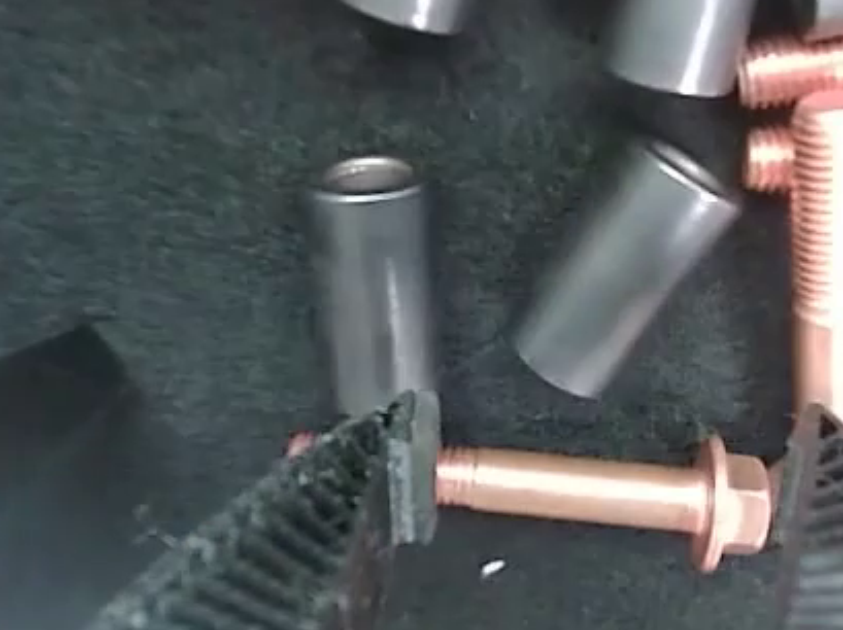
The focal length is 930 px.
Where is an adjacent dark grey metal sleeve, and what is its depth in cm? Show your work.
Pixel: (369, 278)
Edges: (315, 289), (426, 279)
Size in the image = √((426 - 315)² + (289 - 279)²) = 111 px
Real size ≈ 1.8 cm
Depth = focal length × real size / size in the image = 930 × 1.8 / 111 = 15.1 cm
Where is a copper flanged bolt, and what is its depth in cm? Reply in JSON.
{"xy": [607, 491], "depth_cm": 16.0}
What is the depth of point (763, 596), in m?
0.185
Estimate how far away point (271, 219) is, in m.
0.156
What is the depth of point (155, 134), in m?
0.151
